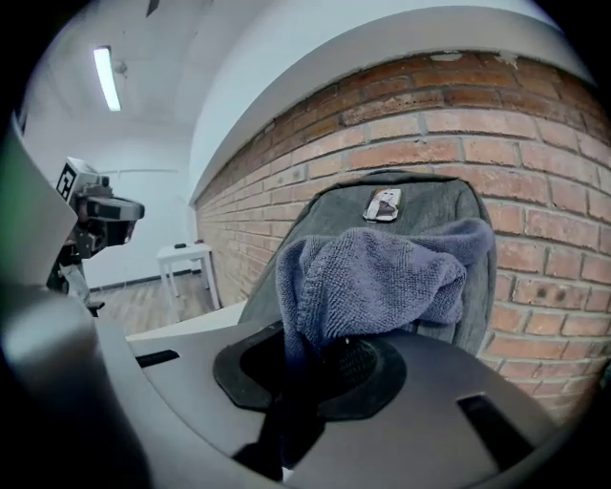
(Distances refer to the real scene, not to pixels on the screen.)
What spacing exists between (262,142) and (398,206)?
618 millimetres

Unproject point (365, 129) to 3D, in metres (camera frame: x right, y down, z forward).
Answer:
(0.120, -0.251, 0.261)

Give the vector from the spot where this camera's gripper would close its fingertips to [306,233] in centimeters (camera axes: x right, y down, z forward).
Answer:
(0.1, -6.7, 10.7)

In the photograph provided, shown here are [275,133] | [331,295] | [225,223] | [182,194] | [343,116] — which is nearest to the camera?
[331,295]

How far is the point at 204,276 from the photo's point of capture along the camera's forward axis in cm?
199.0

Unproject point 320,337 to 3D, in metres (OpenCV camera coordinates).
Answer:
(0.006, 0.058, 0.079)

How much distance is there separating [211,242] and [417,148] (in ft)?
5.77

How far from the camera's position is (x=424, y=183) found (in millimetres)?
161

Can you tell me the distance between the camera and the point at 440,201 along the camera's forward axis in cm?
13.1

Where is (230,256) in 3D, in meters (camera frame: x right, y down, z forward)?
(-0.564, 0.096, 0.937)

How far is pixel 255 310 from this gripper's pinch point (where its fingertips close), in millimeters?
103

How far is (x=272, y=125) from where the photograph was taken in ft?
1.54

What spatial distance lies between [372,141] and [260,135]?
0.52 meters

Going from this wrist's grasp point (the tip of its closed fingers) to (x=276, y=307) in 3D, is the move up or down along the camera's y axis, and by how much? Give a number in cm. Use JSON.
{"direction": "down", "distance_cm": 2.1}

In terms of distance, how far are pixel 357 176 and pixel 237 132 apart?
0.52 metres

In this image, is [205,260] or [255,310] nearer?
[255,310]

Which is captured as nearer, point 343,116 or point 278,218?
point 343,116

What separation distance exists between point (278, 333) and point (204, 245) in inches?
81.16

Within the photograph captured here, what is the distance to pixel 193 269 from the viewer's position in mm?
2517

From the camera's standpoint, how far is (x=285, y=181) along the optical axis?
0.45m

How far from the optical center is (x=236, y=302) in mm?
1014

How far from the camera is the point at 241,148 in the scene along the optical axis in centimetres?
64.7

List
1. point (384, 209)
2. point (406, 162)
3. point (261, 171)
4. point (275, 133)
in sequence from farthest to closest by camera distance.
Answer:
point (261, 171) → point (275, 133) → point (406, 162) → point (384, 209)

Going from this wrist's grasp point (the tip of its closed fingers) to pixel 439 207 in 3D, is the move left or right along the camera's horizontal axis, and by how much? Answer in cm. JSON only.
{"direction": "right", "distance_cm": 14.9}

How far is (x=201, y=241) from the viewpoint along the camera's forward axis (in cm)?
182.7

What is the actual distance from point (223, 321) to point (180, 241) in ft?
10.07
